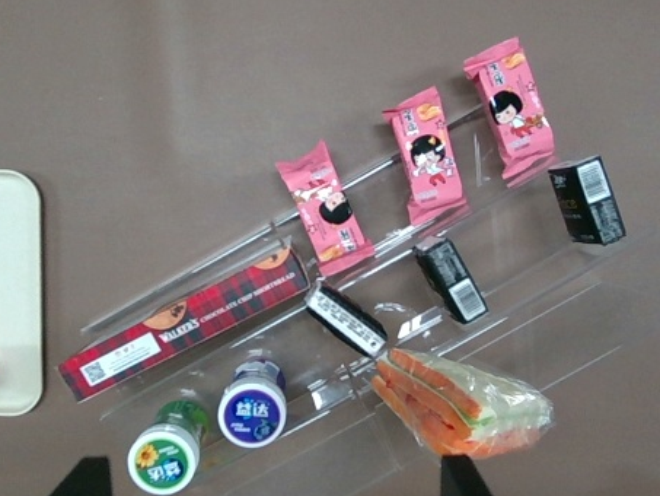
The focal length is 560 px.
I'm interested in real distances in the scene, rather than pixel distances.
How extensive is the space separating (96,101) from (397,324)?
1.300ft

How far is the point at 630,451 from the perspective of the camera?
24.67 inches

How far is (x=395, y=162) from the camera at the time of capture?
0.602 metres

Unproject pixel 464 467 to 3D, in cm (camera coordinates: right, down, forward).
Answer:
(3.1, 5.0, 12.7)

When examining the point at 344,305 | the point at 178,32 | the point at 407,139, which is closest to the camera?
the point at 344,305

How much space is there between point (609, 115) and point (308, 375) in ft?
1.395

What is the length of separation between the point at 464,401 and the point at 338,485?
30.4 cm

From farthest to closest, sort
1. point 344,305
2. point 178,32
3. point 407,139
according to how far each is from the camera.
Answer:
point 178,32
point 407,139
point 344,305

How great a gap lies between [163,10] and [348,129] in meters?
0.228

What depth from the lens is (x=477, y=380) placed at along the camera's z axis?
393 mm

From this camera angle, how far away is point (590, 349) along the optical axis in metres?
0.618

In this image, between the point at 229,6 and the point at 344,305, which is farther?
the point at 229,6

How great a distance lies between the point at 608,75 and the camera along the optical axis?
0.606 meters

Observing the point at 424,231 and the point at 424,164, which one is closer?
the point at 424,164

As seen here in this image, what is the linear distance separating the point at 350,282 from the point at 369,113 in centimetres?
18.0

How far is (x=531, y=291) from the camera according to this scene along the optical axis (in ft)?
2.011

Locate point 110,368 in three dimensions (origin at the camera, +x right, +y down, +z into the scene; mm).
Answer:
(-197, 108, 494)

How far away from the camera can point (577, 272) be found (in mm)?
614

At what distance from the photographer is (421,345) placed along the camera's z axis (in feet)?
1.998

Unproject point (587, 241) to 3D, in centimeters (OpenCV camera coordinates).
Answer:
(22.4, -0.6, 49.1)

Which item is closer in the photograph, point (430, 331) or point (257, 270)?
point (257, 270)

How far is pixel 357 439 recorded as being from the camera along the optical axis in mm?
614

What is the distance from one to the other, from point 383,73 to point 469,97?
94 mm
